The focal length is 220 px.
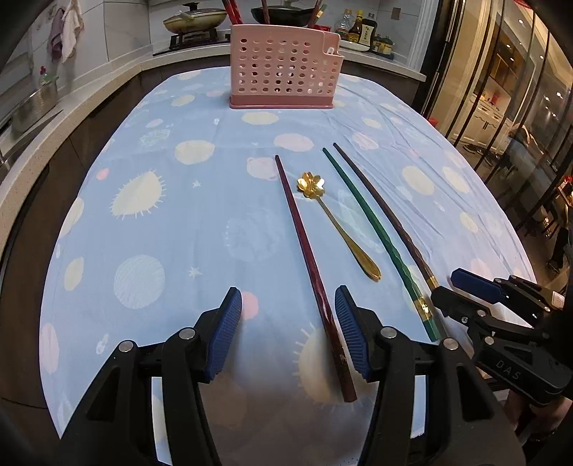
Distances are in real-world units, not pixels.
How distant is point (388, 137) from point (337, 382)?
1.133 feet

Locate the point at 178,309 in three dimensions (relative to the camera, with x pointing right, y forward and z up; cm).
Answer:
(-7.5, 13.4, -5.3)

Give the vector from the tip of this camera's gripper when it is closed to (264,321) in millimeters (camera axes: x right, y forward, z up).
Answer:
(-15, 7, -24)

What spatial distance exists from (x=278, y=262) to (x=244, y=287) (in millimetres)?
32

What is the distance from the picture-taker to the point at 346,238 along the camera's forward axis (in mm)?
183

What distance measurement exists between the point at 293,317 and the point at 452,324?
14.2 centimetres

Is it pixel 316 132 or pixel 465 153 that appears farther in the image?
pixel 465 153

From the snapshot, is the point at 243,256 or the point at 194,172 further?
the point at 194,172

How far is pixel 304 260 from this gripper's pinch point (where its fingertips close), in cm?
4.2

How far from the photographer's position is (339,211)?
20.1 centimetres

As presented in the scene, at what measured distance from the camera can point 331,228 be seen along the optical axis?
0.188 meters

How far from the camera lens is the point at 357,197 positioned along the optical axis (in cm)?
21.3

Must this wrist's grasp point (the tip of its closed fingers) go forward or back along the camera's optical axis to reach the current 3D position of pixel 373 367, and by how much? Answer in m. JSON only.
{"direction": "back", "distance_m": 0.068}

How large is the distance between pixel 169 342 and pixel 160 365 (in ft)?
0.036

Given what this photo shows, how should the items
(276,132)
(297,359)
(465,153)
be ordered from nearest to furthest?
(297,359)
(276,132)
(465,153)

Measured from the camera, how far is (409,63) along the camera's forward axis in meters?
0.805

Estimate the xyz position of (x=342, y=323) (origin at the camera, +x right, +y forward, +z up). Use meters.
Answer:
(0.029, 0.107, -0.048)

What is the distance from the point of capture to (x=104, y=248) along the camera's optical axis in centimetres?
15.0

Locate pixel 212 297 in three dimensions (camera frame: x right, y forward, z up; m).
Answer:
(-0.052, 0.143, -0.045)

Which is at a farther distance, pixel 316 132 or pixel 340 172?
pixel 316 132

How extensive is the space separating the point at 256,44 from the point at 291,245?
290mm

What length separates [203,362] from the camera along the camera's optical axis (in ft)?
0.216

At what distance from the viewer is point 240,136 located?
0.259 meters

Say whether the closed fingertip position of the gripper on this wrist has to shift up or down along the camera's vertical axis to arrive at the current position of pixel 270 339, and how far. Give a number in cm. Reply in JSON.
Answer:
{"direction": "down", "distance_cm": 3.4}

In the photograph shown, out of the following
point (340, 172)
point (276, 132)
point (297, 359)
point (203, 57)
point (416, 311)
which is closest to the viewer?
point (297, 359)

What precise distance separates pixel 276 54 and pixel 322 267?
0.306 m

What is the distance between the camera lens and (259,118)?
295 millimetres
